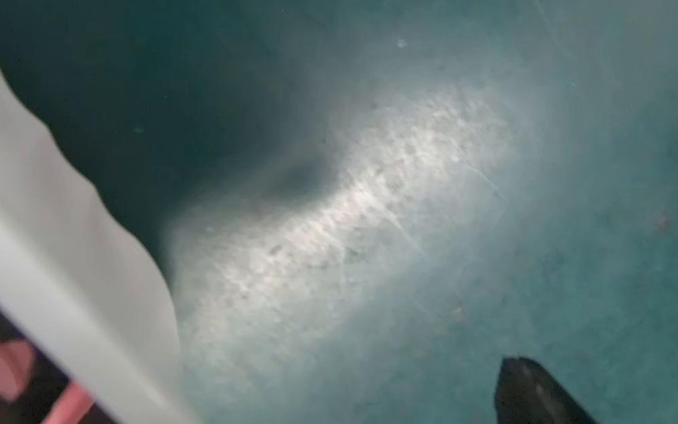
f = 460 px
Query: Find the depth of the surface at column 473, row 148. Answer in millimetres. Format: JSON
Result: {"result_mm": 141}
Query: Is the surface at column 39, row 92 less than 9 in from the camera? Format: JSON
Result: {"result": true}
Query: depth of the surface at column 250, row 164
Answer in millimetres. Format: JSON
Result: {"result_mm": 121}
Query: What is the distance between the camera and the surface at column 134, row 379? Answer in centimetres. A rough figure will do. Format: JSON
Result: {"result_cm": 6}
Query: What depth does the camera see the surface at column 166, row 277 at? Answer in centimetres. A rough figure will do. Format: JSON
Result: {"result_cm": 12}
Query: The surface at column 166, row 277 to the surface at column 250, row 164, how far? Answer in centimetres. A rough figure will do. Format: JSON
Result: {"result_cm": 3}
